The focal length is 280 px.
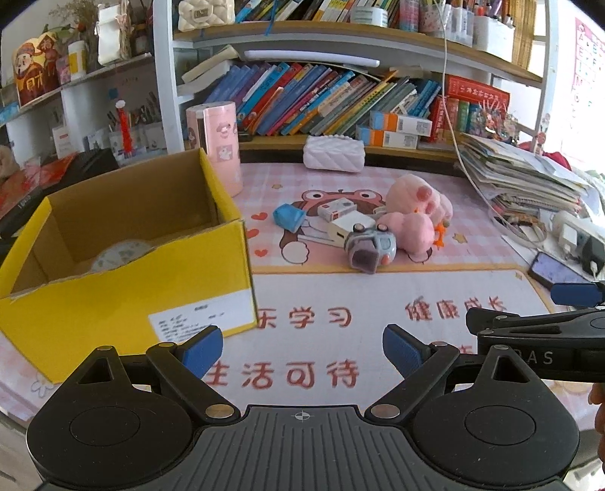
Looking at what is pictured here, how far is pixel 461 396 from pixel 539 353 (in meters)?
0.081

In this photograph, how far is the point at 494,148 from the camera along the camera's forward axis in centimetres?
40.4

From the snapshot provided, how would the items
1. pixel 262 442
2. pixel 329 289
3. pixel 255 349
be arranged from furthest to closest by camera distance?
pixel 329 289 > pixel 255 349 > pixel 262 442

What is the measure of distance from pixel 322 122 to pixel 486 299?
54.9cm

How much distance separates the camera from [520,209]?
0.437 meters

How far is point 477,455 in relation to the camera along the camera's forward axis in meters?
0.039

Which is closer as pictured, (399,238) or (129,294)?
(129,294)

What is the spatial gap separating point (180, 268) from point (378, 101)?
61.6 centimetres

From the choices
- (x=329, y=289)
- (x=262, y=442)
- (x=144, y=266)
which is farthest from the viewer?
(x=329, y=289)

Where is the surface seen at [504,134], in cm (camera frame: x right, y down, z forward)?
(52.8, -33.4, 55.3)

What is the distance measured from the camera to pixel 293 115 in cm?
61.7

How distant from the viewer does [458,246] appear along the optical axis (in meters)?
0.370

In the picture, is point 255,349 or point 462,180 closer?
point 255,349

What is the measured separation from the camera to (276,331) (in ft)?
0.844

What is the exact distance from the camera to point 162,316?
20.1 cm

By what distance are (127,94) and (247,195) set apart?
0.738 metres

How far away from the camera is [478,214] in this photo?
1.480ft

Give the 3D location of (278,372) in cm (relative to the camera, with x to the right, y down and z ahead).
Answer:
(-2.2, 9.4, 22.3)

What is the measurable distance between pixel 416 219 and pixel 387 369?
0.186m

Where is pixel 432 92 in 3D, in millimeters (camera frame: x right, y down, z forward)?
(319, -418, 560)

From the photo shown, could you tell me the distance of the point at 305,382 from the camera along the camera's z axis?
0.711 ft

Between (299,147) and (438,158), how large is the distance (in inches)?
13.27

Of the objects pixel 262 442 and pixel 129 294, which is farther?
pixel 129 294
